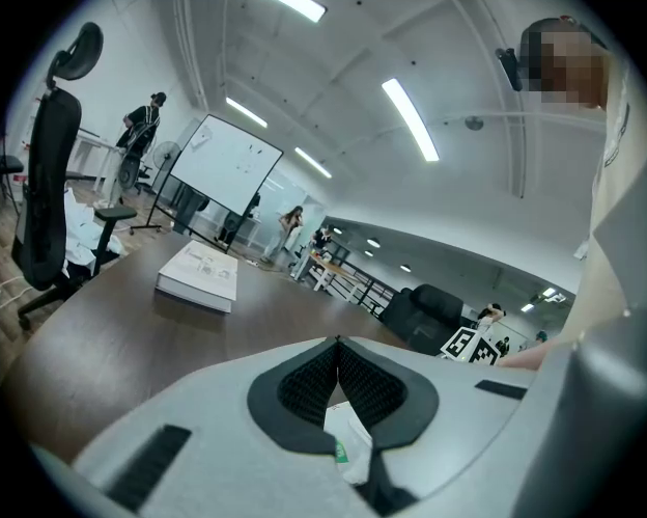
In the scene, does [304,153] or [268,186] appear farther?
[268,186]

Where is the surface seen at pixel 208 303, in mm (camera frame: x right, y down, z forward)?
(-244, 94, 288)

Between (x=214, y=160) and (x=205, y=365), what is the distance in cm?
213.9

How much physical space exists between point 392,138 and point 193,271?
3.762 meters

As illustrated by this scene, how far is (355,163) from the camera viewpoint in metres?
4.043

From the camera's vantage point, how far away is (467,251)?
1.938 m

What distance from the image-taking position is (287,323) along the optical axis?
414mm

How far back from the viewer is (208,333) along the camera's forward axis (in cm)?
23.0

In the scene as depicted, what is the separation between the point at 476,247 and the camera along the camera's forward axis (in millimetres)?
1809

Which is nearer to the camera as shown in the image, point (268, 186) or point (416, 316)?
point (416, 316)

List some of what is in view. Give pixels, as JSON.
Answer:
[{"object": "pack", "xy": [347, 435]}]

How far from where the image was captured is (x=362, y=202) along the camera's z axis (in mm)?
4236

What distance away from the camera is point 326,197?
5.268 meters

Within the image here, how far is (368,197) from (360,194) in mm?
431

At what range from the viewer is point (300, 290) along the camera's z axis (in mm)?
739

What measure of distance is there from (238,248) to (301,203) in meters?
2.591

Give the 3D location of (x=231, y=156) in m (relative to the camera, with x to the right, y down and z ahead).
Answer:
(-1.072, -1.181, 1.492)

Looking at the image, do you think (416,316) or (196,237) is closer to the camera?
(416,316)
